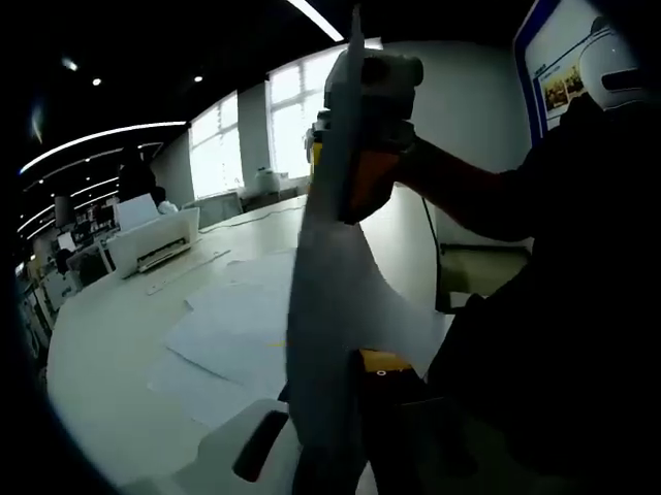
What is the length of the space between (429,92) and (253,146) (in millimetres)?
2355

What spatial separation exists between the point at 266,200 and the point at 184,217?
1.719 metres

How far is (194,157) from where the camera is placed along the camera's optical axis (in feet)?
10.414

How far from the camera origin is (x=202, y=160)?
10.243 ft

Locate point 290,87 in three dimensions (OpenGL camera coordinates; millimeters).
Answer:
(-777, 2150, -2247)

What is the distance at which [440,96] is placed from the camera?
1741mm

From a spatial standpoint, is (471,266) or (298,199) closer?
(298,199)

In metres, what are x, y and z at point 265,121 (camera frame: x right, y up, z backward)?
(-1.124, 1.725, -2.436)

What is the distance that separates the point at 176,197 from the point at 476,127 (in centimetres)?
552.3

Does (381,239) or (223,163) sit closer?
(381,239)

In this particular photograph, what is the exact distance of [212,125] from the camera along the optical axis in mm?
2817

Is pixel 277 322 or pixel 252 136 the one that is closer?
pixel 277 322

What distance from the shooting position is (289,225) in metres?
0.792

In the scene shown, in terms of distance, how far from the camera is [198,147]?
3.067 metres

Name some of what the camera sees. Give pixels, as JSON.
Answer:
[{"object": "long white table", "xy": [103, 340]}]

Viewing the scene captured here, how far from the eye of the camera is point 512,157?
5.499 ft

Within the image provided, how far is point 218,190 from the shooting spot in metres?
3.188

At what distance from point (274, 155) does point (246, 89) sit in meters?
1.272
